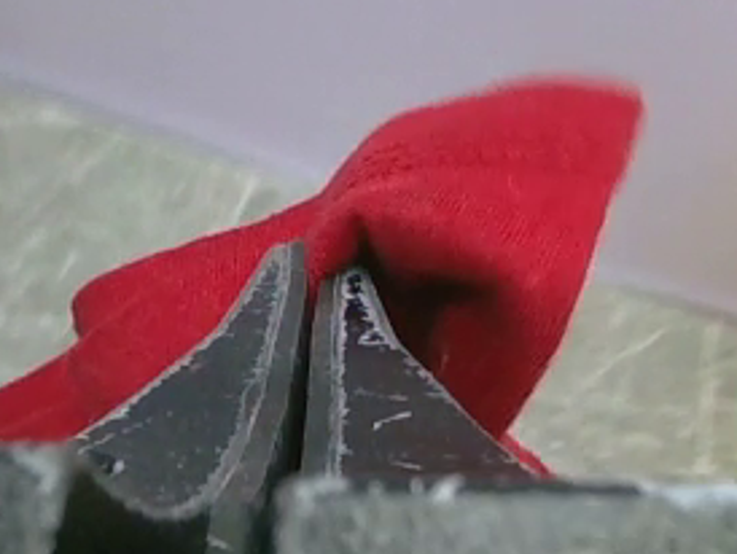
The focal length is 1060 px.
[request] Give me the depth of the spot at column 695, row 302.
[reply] 95.6 centimetres.
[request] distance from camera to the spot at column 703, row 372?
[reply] 91.2 centimetres.
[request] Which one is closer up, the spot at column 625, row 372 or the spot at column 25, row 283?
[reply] The spot at column 25, row 283.
